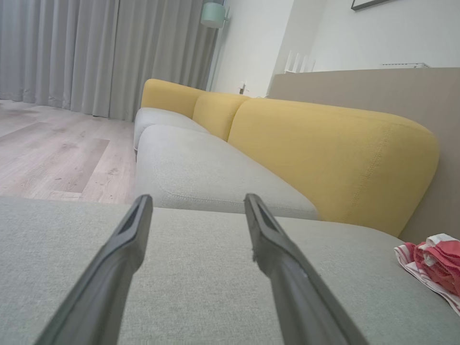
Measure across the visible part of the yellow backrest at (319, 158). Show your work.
Actual span ≈ 110.0 cm
Endpoints: (228, 138), (429, 183)
Span in pixels = sqrt((429 - 228)^2 + (183 - 138)^2) = 206 px
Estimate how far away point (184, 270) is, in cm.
27.9
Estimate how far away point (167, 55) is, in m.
3.300
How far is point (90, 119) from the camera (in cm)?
300.0
